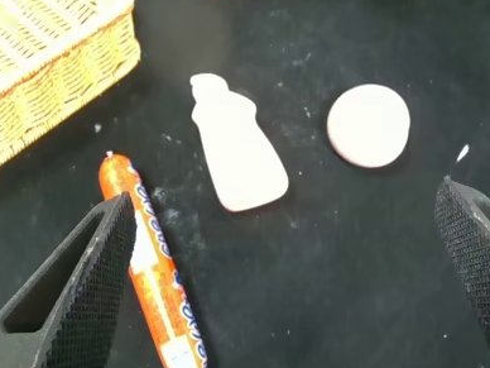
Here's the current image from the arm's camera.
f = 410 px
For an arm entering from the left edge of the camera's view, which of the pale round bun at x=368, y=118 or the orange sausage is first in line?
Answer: the orange sausage
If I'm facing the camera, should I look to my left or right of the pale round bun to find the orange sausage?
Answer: right
